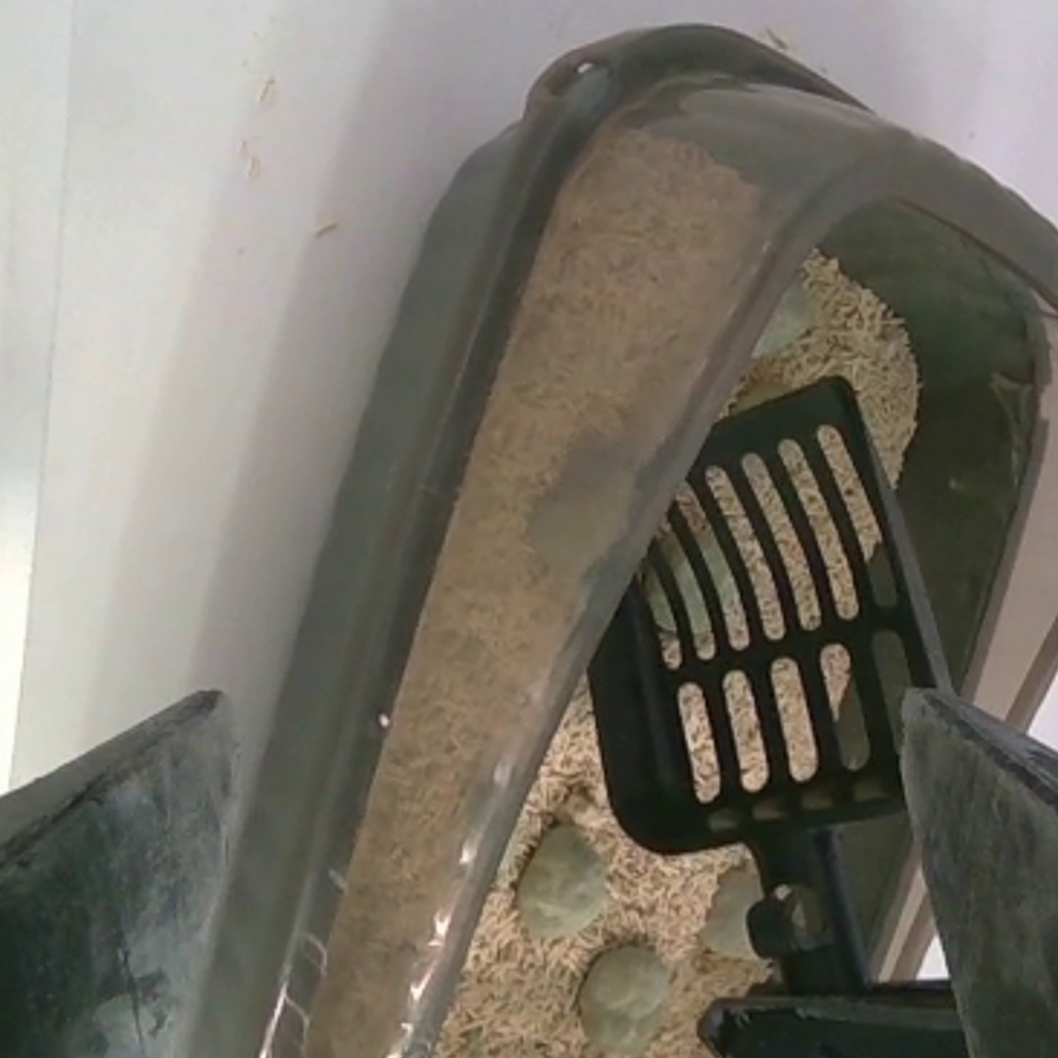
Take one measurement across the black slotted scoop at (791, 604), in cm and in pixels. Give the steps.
Physical size ≈ 12.3 cm
Edges: (717, 849), (855, 398)
Size in the image = sqrt((855 - 717)^2 + (849 - 398)^2) = 472 px
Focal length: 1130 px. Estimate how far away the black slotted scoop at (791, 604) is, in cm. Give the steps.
Depth = focal length * physical size / size in the image = 1130 * 12.3 / 472 = 29.4 cm
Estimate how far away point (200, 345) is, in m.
0.257
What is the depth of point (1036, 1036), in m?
0.106
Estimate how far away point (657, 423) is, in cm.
22.0
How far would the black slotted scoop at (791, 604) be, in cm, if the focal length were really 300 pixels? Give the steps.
Depth = focal length * physical size / size in the image = 300 * 12.3 / 472 = 7.8 cm
